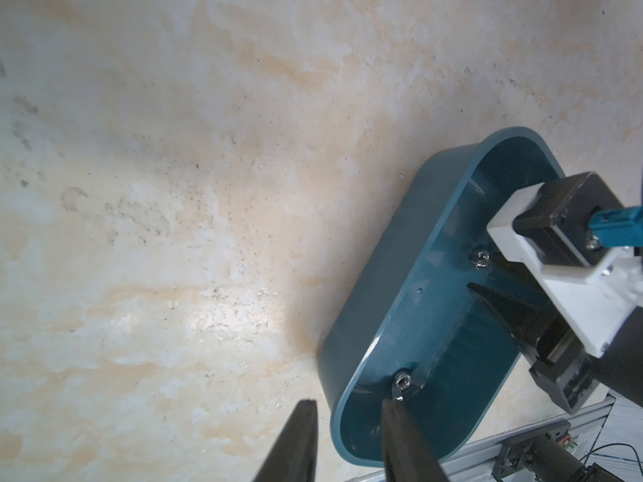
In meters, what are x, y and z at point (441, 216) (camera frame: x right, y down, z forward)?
(0.072, -0.013, 0.158)

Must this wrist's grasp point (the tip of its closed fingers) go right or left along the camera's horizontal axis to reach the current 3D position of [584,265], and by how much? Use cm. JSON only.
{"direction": "right", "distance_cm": 11.2}

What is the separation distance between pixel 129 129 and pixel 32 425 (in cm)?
17.1

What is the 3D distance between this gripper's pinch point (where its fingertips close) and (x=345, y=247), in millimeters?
129

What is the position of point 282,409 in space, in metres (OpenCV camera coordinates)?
(-0.032, 0.135, 0.227)

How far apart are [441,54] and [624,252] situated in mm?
166

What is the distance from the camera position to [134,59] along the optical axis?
144mm

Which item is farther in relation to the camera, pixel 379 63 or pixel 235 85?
pixel 379 63

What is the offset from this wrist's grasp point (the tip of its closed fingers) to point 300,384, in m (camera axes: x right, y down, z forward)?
(-0.024, 0.061, 0.134)

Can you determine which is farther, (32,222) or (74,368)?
(74,368)

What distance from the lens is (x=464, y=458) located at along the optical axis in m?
0.361

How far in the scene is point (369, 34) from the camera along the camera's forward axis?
7.05 inches

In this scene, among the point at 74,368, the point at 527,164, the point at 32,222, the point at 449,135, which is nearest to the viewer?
the point at 32,222

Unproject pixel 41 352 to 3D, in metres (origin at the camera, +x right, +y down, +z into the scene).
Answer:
(-0.155, 0.059, 0.159)

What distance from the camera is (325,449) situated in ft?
0.841

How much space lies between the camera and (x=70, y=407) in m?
0.171

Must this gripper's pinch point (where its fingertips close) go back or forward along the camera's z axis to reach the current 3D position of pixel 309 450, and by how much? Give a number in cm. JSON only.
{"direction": "back", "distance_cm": 2.2}

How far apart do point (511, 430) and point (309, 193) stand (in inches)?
19.15

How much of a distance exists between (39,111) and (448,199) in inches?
8.28

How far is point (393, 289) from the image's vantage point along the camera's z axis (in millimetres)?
166

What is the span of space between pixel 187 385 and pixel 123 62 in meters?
0.184

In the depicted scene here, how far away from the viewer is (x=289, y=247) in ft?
0.640

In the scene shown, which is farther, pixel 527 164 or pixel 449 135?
pixel 449 135

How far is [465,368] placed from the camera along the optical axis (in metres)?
0.253

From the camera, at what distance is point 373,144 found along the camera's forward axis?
0.198m

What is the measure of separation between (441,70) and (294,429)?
0.771 feet

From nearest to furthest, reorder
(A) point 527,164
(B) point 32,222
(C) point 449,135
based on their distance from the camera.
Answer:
(B) point 32,222 → (A) point 527,164 → (C) point 449,135
